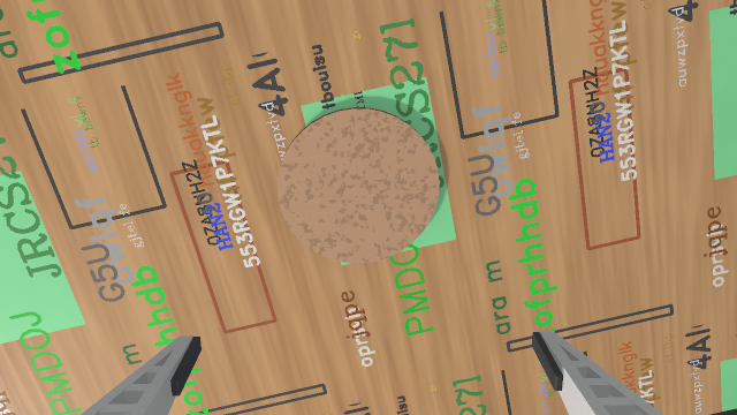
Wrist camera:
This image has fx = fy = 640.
The surface at <250, 374> is more remote from the camera than the surface at <529, 44> by 2.1 inches.
The z-distance from the camera to the coaster at <358, 185> is 13.2 inches.
From the viewpoint of this photo, the surface at <218, 17> is 12.1 inches away.
Between the surface at <158, 34> and the surface at <472, 249>, the one that comes first in depth is the surface at <158, 34>.
The distance between the lens and the surface at <100, 198> is 13.1 inches.
Along the camera's viewing axis, the surface at <341, 96> is 12.7 inches out.
Going straight from the surface at <100, 198> to the coaster at <358, 185> covers 5.3 inches.
